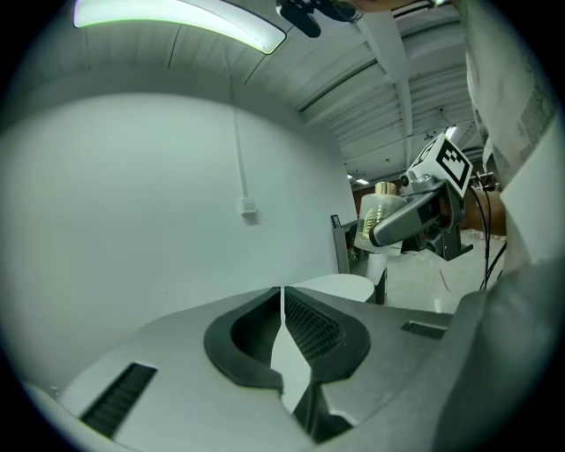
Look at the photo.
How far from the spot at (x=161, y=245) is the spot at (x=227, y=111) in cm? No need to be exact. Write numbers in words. ninety-five centimetres
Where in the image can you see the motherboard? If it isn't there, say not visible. not visible
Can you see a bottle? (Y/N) Y
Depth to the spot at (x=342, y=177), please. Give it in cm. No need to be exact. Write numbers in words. one hundred eighty-one centimetres
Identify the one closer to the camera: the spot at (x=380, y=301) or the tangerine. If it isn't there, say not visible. not visible
